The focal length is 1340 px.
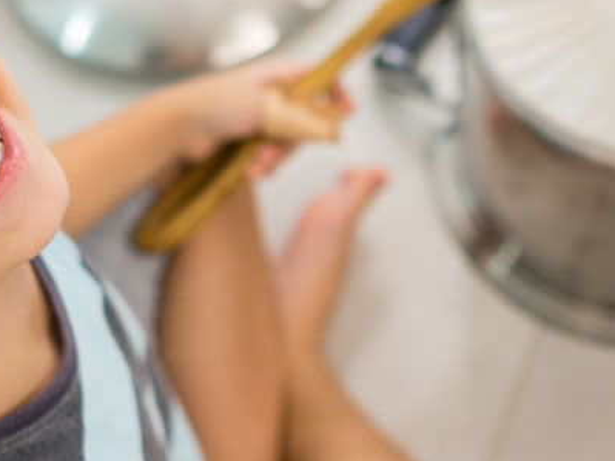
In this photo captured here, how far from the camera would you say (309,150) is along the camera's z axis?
109 centimetres

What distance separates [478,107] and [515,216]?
0.31 ft

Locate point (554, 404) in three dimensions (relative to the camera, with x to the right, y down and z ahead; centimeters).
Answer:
(18, 13, 98)

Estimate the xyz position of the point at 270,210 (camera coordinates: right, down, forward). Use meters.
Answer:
(-0.03, -0.02, 1.07)

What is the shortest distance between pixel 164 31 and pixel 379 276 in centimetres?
25

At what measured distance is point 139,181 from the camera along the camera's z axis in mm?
818

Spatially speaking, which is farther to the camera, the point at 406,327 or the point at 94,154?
the point at 406,327

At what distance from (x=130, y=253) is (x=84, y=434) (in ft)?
0.87

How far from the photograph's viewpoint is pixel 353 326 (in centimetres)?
103

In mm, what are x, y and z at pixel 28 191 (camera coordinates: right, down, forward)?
(-108, -15, 520)

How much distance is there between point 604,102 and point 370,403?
32 centimetres

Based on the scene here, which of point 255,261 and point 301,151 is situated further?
point 301,151

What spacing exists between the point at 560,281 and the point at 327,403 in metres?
0.20

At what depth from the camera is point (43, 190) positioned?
53 cm

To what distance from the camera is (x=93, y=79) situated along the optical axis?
111 centimetres

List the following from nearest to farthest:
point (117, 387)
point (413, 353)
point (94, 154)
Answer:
point (117, 387) < point (94, 154) < point (413, 353)

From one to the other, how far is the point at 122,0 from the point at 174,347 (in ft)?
1.08

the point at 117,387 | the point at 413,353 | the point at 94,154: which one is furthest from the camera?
the point at 413,353

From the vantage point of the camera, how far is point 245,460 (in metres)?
0.85

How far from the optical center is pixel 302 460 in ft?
2.93

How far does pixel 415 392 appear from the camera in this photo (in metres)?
1.00

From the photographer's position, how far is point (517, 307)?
3.33 ft

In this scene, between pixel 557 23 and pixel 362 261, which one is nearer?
pixel 557 23
